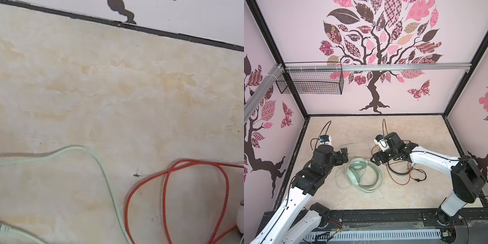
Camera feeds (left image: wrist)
**Question:** Let me know the depth of the surface at (81, 206). Measure in centimetres. Answer in a sentence.
**Answer:** In this image, the depth of the surface at (81, 206) is roughly 35.8 centimetres.

**Question:** Which object lies further away from the lens, the surface at (24, 30) or the surface at (116, 1)? Answer in a sentence.
**Answer:** Of the surface at (24, 30) and the surface at (116, 1), the one sitting further away is the surface at (116, 1).

**Question:** Tell me the distance from the viewpoint to the surface at (190, 144). Measure in centimetres. Answer in a sentence.
**Answer:** In camera coordinates, the surface at (190, 144) has a depth of 49.7 centimetres.

**Question:** How much distance separates the camera from the surface at (140, 129) (centimetres)? Answer in a sentence.
**Answer:** The distance from the camera to the surface at (140, 129) is 46.9 centimetres.

**Question:** Quick one: depth of the surface at (108, 105) (centimetres)? Answer in a sentence.
**Answer:** Looking through the camera, the surface at (108, 105) is about 46.6 centimetres away.

